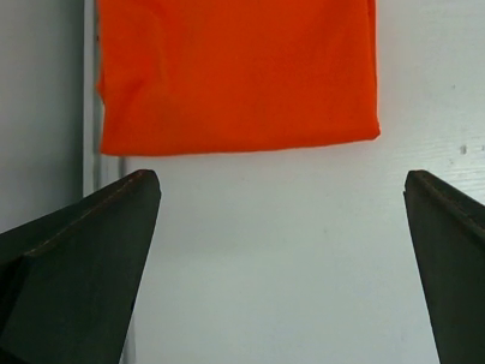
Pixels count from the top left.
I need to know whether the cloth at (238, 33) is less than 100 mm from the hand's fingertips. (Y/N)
N

